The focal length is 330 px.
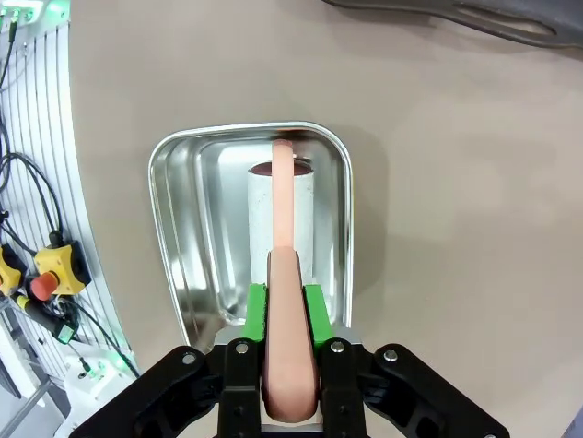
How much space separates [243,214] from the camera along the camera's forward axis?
10.29 inches

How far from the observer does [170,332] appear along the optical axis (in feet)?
1.04

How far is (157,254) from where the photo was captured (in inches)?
11.37

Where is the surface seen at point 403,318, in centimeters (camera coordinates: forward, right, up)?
(27.0, 9.7, -8.5)

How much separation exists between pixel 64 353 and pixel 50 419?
484 millimetres

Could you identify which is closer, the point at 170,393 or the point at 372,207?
the point at 170,393

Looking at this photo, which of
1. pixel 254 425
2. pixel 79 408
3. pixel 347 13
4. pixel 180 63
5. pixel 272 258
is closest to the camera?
pixel 254 425

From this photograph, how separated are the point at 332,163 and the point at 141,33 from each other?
189 millimetres

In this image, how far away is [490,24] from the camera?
0.16 meters

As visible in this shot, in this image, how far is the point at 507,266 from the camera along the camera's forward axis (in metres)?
0.24

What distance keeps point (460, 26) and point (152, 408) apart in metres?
0.27

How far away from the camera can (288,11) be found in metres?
0.21

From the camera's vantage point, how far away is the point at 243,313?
11.44 inches

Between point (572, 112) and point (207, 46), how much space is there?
291 millimetres

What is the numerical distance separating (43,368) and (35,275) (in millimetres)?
370

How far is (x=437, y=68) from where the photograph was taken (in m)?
0.20

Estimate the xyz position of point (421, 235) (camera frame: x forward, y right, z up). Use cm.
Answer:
(24.4, 9.9, -1.2)

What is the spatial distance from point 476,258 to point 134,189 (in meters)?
0.29

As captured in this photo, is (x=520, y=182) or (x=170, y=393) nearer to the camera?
(x=170, y=393)

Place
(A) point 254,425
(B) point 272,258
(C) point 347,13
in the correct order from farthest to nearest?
(C) point 347,13 > (B) point 272,258 > (A) point 254,425

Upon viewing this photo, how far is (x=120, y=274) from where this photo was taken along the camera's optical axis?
0.30 metres

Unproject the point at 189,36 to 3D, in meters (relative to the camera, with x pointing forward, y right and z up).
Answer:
(0.223, -0.078, 0.140)

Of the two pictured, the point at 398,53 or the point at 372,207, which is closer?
the point at 398,53
